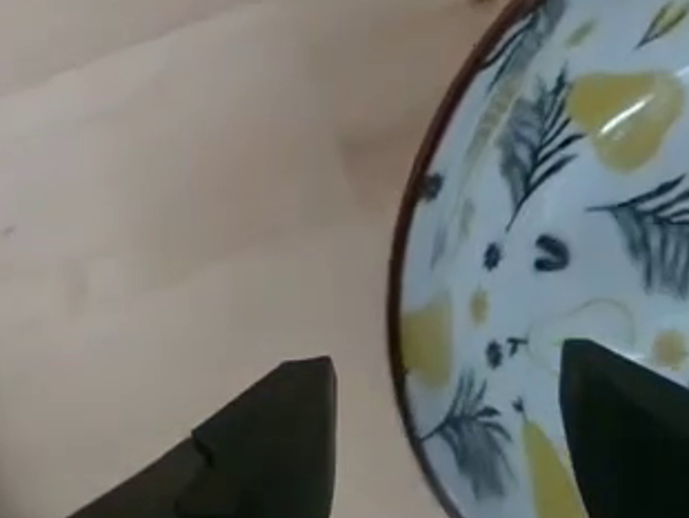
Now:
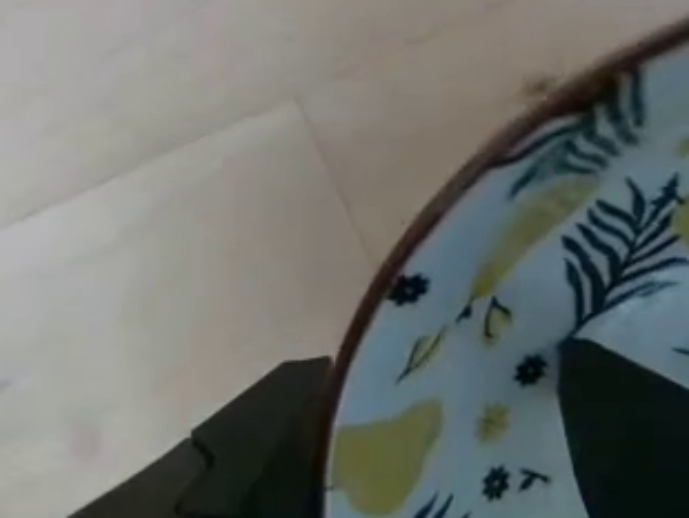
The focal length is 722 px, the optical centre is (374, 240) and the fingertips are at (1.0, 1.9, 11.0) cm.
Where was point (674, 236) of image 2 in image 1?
[568, 117]
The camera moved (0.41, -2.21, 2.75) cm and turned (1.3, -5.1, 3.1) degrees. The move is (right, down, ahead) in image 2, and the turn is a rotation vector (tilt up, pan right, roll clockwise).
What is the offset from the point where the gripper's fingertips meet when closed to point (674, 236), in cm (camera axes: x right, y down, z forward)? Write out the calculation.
In image 1: (568, 117)
Lens distortion: small
Corrected for the turn = (568, 117) rotated by (-1.3, 5.1, -3.1) degrees = (631, 118)
Parallax in y = 118 - 236 = -118 px
Pixels from centre = 118 - 240 = -122 px
Depth = (focal length * move down - pixels from centre * move ahead) / parallax = (722 * (-2.21) - (-122) * 2.75) / (-118) = (-1595.62 - (-335.5)) / (-118) = -1260.12 / (-118) = 10.7 cm
Right of the camera = (x - centre x) * depth / focal length = (674 - 374) * 10.7 / 722 = 4.4 cm
Down from the camera = (y - centre y) * depth / focal length = (236 - 240) * 10.7 / 722 = -0.1 cm
From the fingertips = (right, down, depth) - fingertips = (4.4, -0.1, 10.7) - (1.0, 1.9, 11.0) = (3.4, -2.0, -0.3) cm
Would the fingertips close on that exact spot? no
